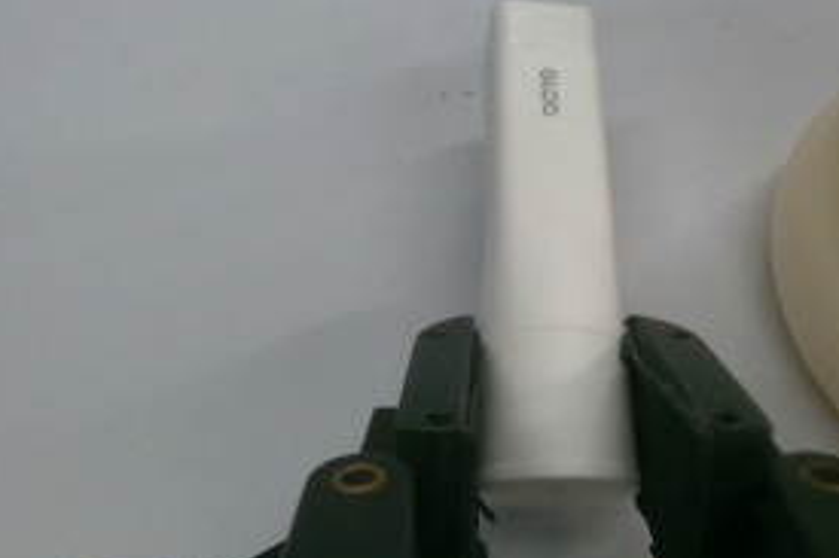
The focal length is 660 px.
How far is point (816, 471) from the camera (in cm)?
6.8
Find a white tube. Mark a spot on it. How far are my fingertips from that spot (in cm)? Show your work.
Where the fingertips would meet: pixel (539, 379), depth ≈ 11.4 cm
White tube: pixel (556, 404), depth ≈ 8.3 cm
Ahead = object depth - fingertip depth = 8.3 - 11.4 = -3.1 cm
Right of the fingertips ≈ 0.0 cm
Down from the fingertips ≈ 0.1 cm
Straight-line distance = sqrt(ahead^2 + right^2 + down^2) = sqrt((-3.1)^2 + 0.0^2 + 0.1^2) = 3.1 cm
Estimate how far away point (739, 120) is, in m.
0.160
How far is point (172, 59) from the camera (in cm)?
15.6
